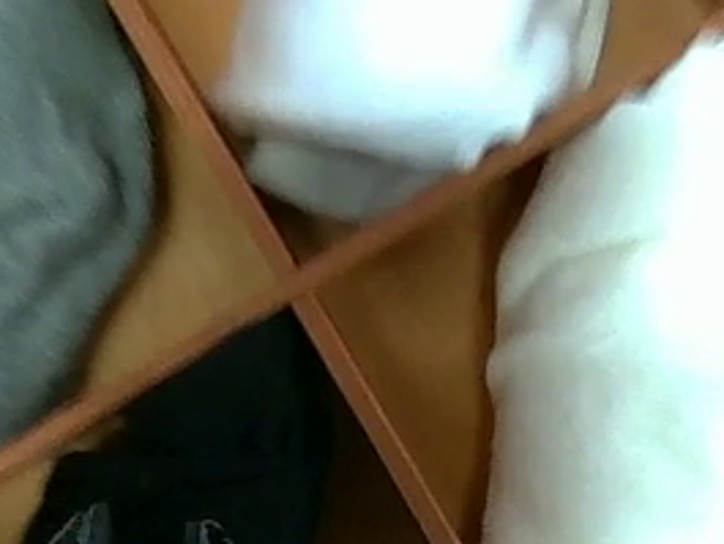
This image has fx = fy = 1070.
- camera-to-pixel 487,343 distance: 197 millimeters
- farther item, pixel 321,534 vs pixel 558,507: pixel 321,534
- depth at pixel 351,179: 171 millimeters
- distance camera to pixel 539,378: 169 millimeters
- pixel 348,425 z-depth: 193 millimeters
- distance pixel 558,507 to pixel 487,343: 40 millimeters
